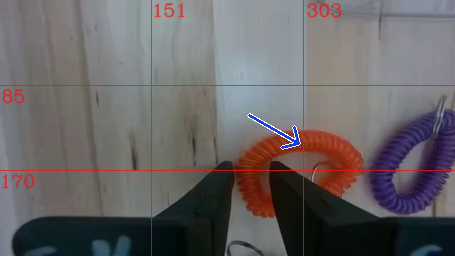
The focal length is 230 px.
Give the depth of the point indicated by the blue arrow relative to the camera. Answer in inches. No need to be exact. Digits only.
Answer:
4
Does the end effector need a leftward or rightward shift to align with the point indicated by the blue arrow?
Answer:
right
